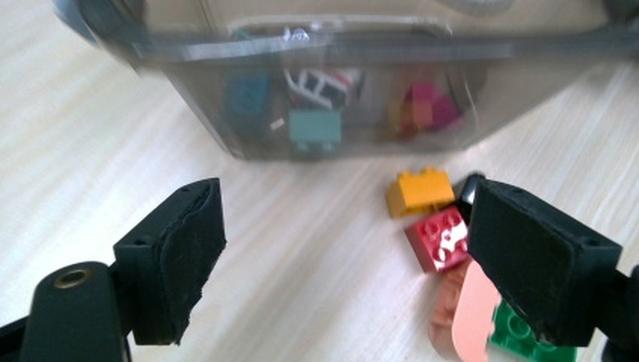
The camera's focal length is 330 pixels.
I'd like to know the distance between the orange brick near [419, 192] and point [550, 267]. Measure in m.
Approximately 0.132 meters
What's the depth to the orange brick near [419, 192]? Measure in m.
Approximately 0.199 meters
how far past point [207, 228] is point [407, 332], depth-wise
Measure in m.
Approximately 0.115 meters
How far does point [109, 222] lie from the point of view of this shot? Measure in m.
Approximately 0.209 meters
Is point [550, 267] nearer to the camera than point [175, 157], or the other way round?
Point [550, 267]
